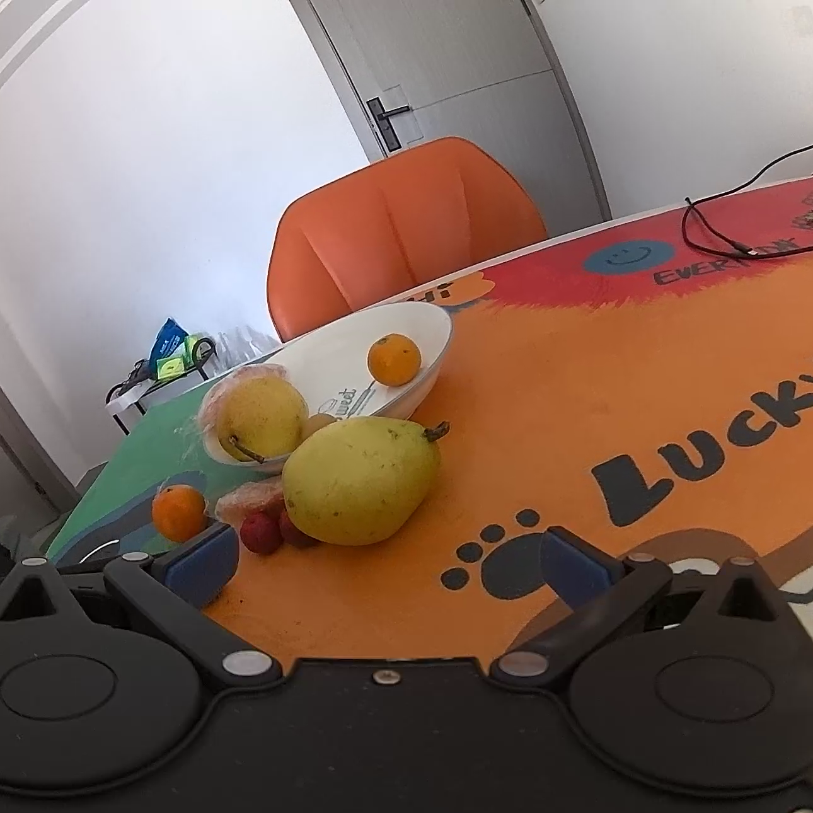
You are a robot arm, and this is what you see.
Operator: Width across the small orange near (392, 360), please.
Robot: 1.5 inches or so.
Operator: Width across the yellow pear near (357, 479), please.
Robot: 2.7 inches or so.
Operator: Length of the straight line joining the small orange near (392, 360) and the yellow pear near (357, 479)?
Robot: They're about 5.8 inches apart.
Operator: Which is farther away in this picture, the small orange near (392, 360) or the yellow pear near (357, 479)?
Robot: The small orange lies farther out.
